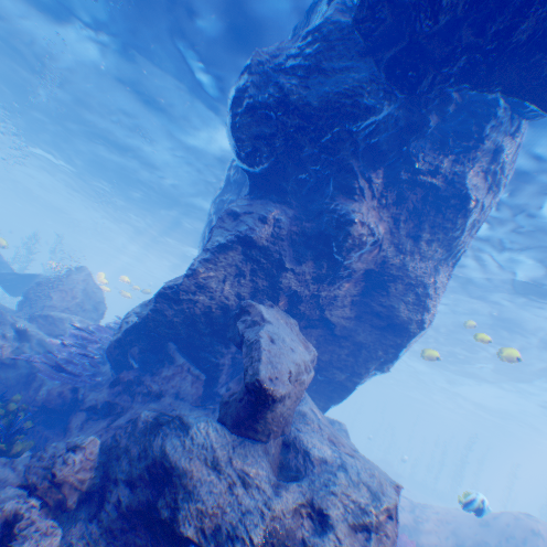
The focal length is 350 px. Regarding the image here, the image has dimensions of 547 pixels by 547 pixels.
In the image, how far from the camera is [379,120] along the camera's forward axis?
716 centimetres

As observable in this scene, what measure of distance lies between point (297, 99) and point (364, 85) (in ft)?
4.20

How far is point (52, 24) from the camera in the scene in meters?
14.3

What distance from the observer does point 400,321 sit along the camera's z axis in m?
8.89

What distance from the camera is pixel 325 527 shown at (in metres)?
4.72

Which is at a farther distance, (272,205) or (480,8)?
(272,205)

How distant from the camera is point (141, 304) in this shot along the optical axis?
323 inches

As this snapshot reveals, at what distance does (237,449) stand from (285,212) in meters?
5.15

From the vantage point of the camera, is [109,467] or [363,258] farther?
[363,258]

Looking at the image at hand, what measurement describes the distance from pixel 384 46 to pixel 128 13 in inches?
385

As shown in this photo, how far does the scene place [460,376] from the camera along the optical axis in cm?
3713

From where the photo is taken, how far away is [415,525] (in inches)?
503

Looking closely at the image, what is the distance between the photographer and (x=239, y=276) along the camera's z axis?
313 inches

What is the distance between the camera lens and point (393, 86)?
6.72 meters

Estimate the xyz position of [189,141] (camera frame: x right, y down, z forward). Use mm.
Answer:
(-4083, -6375, 17679)

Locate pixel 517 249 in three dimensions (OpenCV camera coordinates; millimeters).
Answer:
(9911, -936, 14045)

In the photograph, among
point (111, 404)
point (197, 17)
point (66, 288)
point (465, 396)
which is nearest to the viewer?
point (111, 404)

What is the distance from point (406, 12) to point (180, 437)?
7397 millimetres

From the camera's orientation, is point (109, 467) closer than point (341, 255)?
Yes

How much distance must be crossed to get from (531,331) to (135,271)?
6899cm

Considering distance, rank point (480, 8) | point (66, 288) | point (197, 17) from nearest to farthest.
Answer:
1. point (480, 8)
2. point (197, 17)
3. point (66, 288)

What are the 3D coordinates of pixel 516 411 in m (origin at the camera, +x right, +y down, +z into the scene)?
(29.55, 16.85, 41.13)

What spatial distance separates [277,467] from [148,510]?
1.98m
